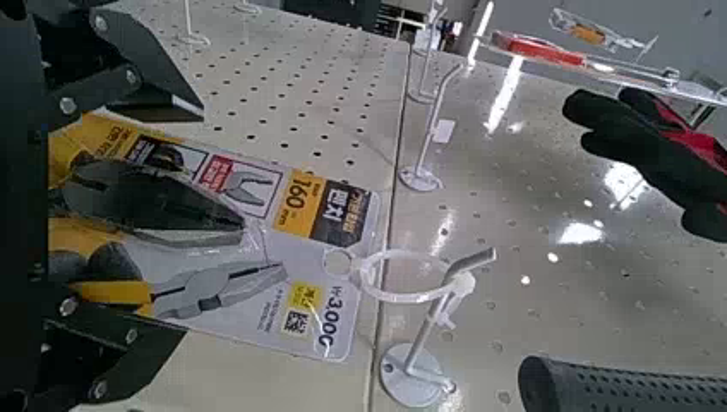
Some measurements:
nearer to lens (the spot at column 247, row 278 / the spot at column 535, row 194) = spot at column 247, row 278
more distant of the spot at column 540, row 103 / the spot at column 240, row 246 = spot at column 540, row 103
the yellow pliers at column 146, row 232 range from camera (centimetres) = 12
depth at the spot at column 297, row 304 (centimetres) = 13
